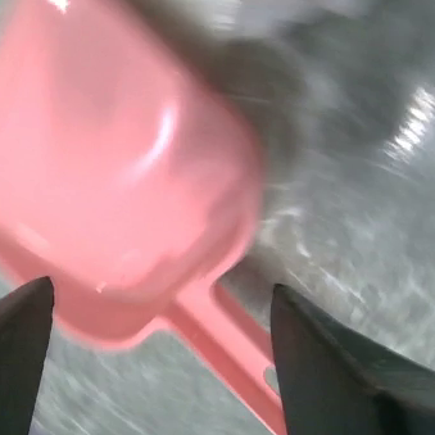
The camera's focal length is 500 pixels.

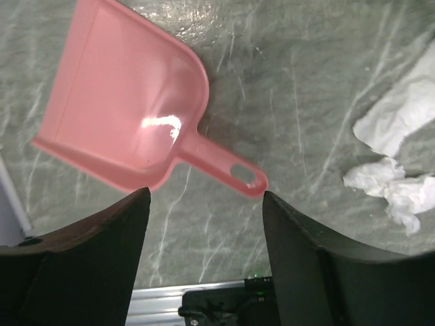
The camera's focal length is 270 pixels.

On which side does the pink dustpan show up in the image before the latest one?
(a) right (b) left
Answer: (b) left
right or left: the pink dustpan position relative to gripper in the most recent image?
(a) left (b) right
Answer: (a) left
